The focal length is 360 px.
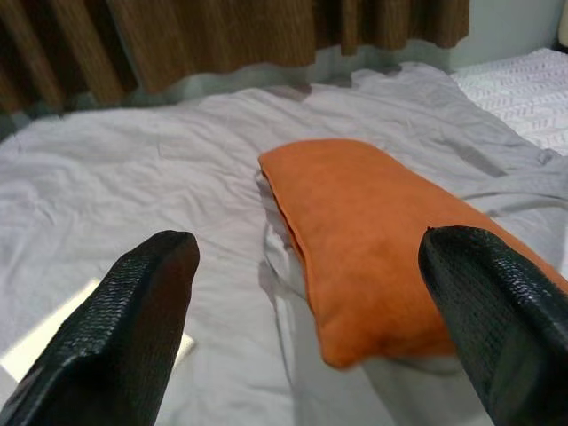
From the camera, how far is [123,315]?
62mm

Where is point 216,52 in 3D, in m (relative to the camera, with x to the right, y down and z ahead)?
(-0.203, -0.458, 1.020)

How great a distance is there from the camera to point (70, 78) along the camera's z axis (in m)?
1.021

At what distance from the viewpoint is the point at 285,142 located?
0.841 m

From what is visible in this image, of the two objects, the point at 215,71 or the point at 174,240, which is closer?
the point at 174,240

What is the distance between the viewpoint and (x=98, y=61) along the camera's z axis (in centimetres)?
94.3

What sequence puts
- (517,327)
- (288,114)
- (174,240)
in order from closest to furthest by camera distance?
(517,327) → (174,240) → (288,114)

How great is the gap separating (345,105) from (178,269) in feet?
3.065

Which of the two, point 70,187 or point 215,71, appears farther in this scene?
point 215,71

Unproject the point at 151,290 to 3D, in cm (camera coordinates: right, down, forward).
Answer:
(-2.7, 1.5, 7.0)

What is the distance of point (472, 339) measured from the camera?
78 mm

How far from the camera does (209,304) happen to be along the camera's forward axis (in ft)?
1.579

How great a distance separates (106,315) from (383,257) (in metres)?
0.264

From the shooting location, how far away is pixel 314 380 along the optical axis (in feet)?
1.202

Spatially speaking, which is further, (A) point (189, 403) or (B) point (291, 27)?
(B) point (291, 27)

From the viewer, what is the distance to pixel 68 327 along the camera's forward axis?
0.061 m

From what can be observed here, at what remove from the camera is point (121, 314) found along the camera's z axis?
62 millimetres

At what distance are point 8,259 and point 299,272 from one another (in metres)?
0.511

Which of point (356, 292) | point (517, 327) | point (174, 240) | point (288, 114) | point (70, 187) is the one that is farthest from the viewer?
point (288, 114)

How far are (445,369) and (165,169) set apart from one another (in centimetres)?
67.0

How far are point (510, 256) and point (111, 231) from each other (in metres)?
0.673

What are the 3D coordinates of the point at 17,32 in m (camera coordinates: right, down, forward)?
(-0.675, -0.450, 0.886)

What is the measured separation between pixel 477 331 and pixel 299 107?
954mm
